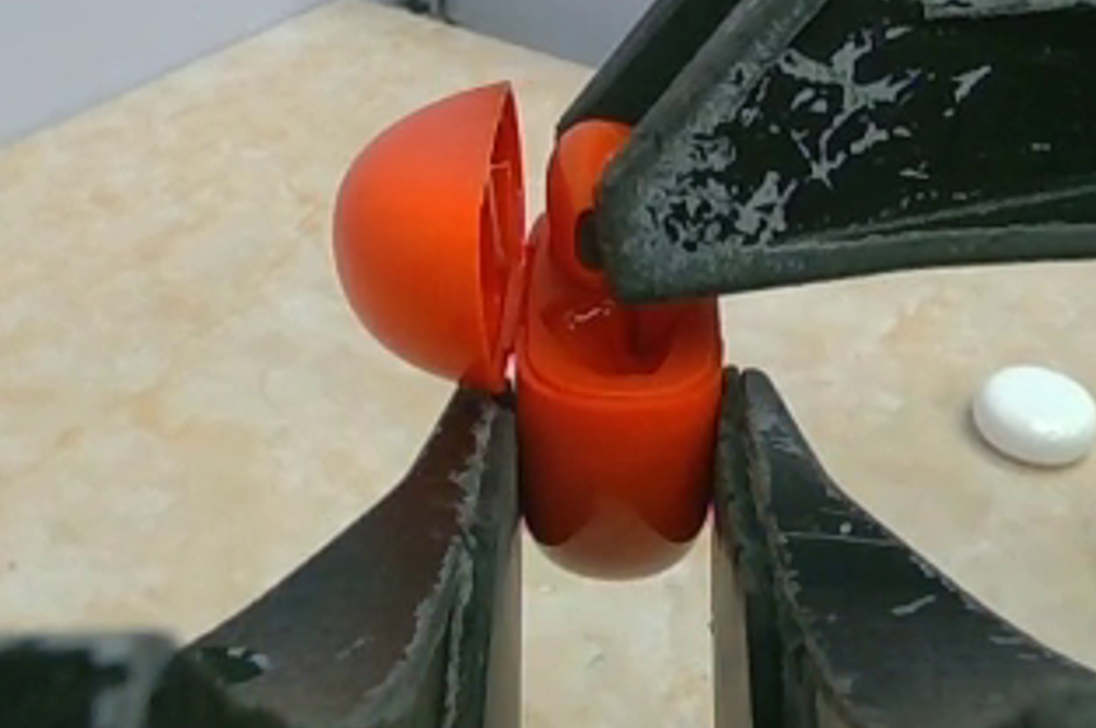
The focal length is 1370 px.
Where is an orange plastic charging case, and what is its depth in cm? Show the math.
Location: (498, 306)
Opposite edges: (435, 107), (664, 564)
Size in pixels = sqrt((664 - 435)^2 + (564 - 107)^2) = 511 px
Actual size ≈ 5.0 cm
Distance = focal length * actual size / size in pixels = 1370 * 5.0 / 511 = 13.4 cm
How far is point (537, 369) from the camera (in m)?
0.127
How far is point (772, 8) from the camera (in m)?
0.116
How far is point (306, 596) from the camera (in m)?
0.090
